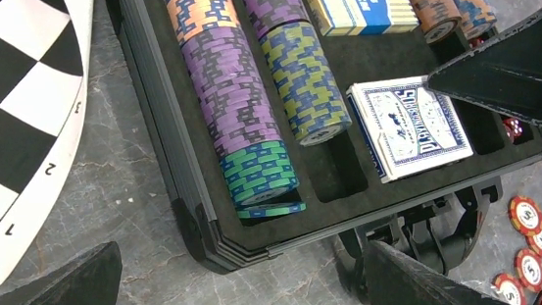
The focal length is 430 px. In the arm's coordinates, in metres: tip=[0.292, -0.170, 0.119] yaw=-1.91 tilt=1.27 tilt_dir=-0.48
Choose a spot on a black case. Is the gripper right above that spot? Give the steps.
Black case: at (340, 175)
Going straight down, the gripper lands at: (165, 295)
Offset right in the picture ~ 0.101 m
Offset up in the picture ~ 0.077 m
Picture right, in the arm's axes = (cos(yaw), sin(yaw)) = (cos(-1.91), sin(-1.91)) = (-0.333, -0.943)
Picture up, in the arm's axes = (-sin(yaw), cos(yaw)) = (0.943, -0.333)
Move = offset right * picture right + offset up * picture up = 0.101 * (-0.333, -0.943) + 0.077 * (0.943, -0.333) = (0.039, -0.121) m
Goal = tip + move = (0.292, -0.170) + (0.039, -0.121) = (0.331, -0.291) m
Length of the move = sqrt(0.039**2 + (-0.121)**2) = 0.127 m
Lined up (within 0.02 m)? 0.127 >= 0.02, so no
